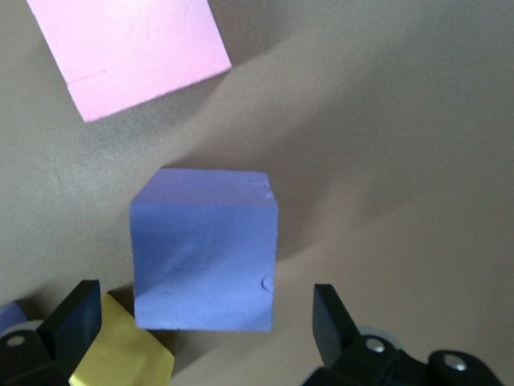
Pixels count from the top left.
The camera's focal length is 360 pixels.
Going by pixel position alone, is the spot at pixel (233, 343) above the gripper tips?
no

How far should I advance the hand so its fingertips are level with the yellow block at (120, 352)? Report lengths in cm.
2.9 cm

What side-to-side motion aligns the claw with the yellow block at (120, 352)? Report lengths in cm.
left 5.0 cm

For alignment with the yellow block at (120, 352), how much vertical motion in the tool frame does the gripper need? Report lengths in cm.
down 4.3 cm

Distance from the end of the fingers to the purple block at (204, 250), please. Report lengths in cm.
3.1 cm

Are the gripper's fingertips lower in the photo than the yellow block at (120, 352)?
no

